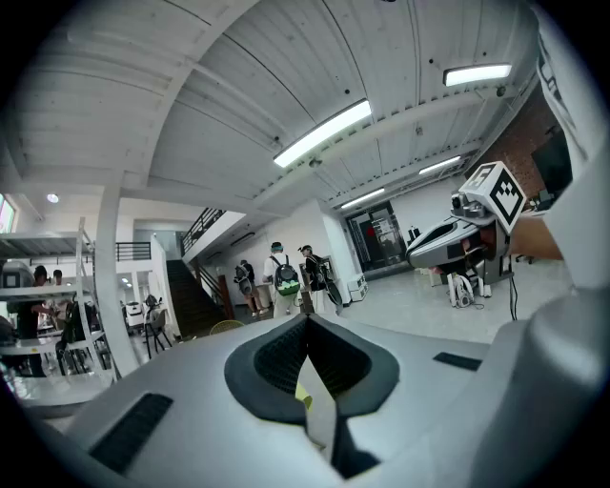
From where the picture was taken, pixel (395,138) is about 1.974 meters away.
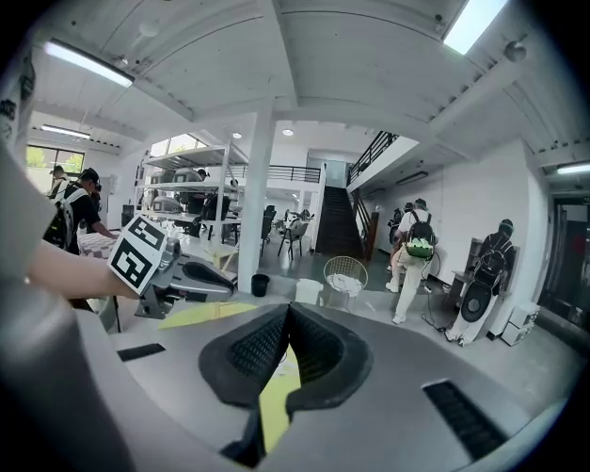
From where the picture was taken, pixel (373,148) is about 3.713 meters away.
